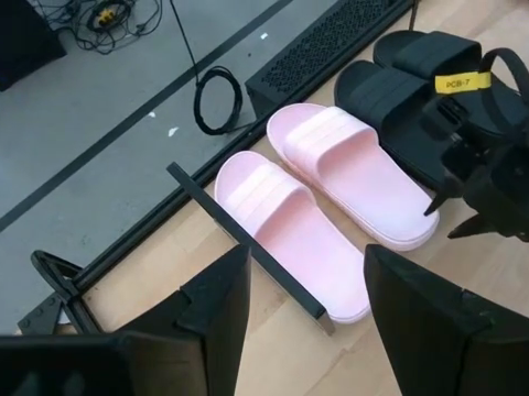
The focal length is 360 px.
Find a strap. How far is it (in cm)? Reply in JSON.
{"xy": [439, 47], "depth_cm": 46.1}
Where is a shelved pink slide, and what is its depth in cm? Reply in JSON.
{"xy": [324, 142], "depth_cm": 43.3}
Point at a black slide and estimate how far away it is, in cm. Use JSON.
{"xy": [382, 95], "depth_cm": 44.9}
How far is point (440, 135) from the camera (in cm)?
30.0
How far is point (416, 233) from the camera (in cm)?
38.7
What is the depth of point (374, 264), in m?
0.099
